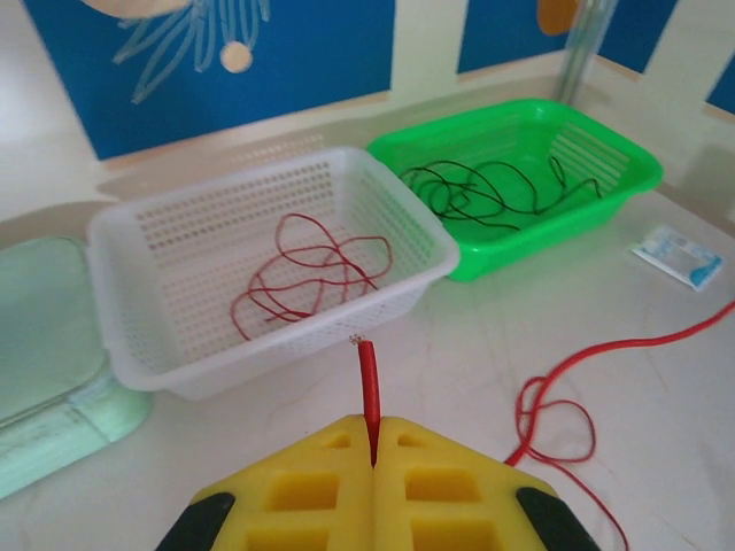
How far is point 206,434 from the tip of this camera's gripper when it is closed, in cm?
40.1

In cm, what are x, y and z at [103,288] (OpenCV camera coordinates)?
(-25.4, 1.3, 43.0)

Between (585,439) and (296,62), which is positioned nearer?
(585,439)

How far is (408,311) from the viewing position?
551 millimetres

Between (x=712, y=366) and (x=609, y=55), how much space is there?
1.877ft

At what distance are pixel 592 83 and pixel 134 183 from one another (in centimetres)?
80.3

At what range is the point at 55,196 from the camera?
0.536 meters

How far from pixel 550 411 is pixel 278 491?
46.0 cm

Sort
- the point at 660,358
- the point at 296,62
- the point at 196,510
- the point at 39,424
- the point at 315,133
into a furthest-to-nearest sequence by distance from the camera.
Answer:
the point at 315,133 > the point at 296,62 > the point at 660,358 > the point at 39,424 > the point at 196,510

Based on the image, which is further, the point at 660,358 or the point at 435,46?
the point at 435,46

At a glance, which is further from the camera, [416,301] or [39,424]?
[416,301]

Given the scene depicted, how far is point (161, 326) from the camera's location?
1.680 feet

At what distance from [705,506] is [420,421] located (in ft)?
0.870

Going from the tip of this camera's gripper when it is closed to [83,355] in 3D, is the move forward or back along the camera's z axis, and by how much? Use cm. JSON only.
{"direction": "forward", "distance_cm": 29.8}

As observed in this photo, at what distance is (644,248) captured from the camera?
2.068ft

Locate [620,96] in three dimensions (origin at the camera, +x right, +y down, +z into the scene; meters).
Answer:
(0.453, -0.319, 0.802)

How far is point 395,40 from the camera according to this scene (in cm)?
63.6

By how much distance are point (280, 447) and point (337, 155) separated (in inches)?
14.62

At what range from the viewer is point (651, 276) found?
60.6 centimetres

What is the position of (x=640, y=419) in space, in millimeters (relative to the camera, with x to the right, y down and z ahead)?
(281, 150, 463)

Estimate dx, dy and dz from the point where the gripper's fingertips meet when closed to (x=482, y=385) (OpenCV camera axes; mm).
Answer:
(122, 84, 393)

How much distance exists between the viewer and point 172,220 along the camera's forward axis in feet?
1.801

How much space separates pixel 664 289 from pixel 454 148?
362 millimetres

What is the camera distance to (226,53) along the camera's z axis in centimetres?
53.2

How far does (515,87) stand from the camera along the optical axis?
0.821m

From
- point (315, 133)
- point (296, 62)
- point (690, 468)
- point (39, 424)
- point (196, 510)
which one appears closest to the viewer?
point (196, 510)

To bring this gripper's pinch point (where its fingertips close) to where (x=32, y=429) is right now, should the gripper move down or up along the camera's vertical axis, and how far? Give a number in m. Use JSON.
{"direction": "down", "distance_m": 0.091}
